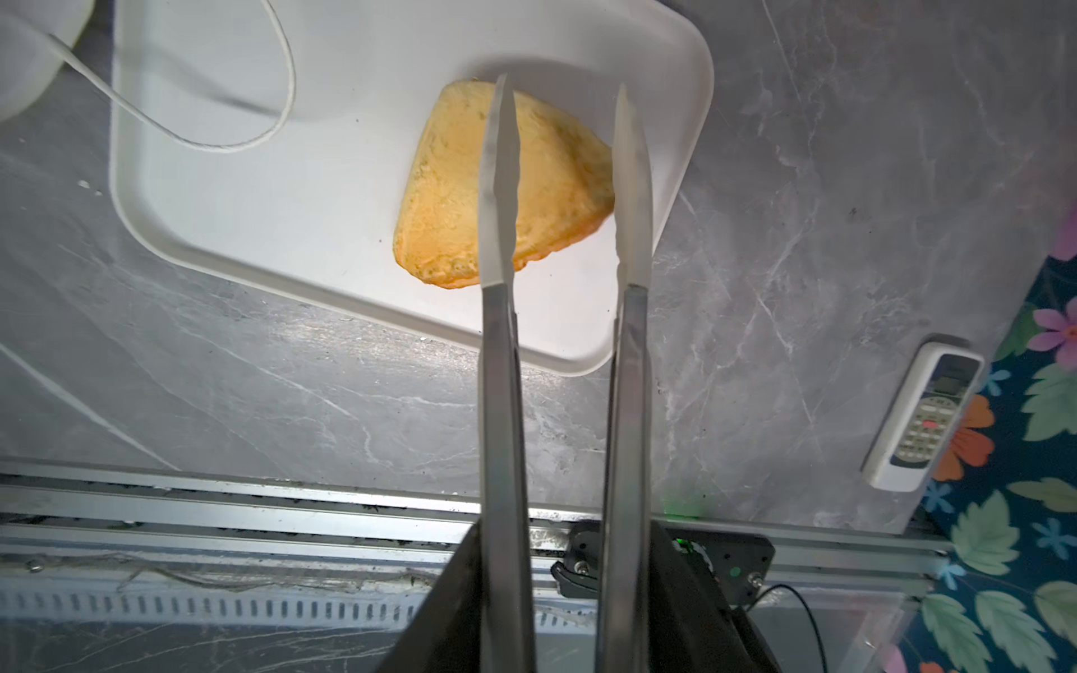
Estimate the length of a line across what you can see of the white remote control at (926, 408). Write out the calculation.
Physical size ≈ 13.3 cm
Opposite edges: (888, 490), (956, 347)
Size in pixels = √((956 − 888)² + (490 − 347)²) = 158 px
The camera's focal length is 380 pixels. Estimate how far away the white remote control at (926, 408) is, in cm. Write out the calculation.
Distance from the camera = focal length × physical size / size in pixels = 380 × 13.3 / 158 = 32.0 cm
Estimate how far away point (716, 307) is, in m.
0.29
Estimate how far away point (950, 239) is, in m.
0.30
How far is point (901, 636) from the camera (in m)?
0.43
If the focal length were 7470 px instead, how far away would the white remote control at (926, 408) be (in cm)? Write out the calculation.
Distance from the camera = focal length × physical size / size in pixels = 7470 × 13.3 / 158 = 628.8 cm
